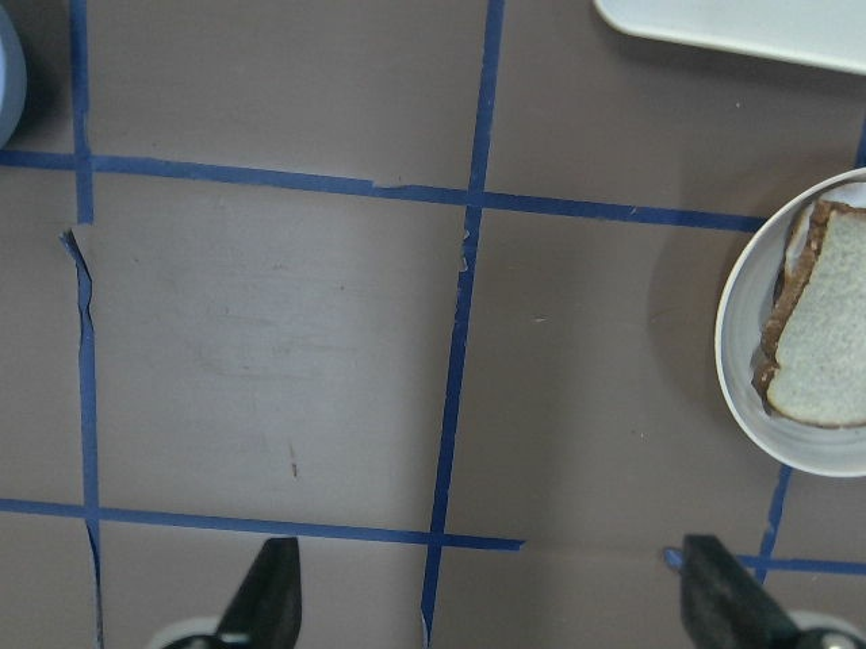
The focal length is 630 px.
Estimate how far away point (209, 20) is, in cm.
36.5
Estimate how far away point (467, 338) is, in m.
0.415
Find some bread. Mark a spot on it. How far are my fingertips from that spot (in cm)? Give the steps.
Where the fingertips would meet: at (485, 551), depth ≈ 16.0 cm
Bread: at (809, 377), depth ≈ 40.4 cm
Forward = object depth − fingertip depth = 40.4 − 16.0 = 24.4 cm
Right of the fingertips ≈ 22.8 cm
Down from the fingertips ≈ -2.5 cm
Distance = √(forward² + right² + down²) = √(24.4² + 22.8² + (-2.5)²) = 33.5 cm
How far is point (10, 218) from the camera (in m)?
0.388
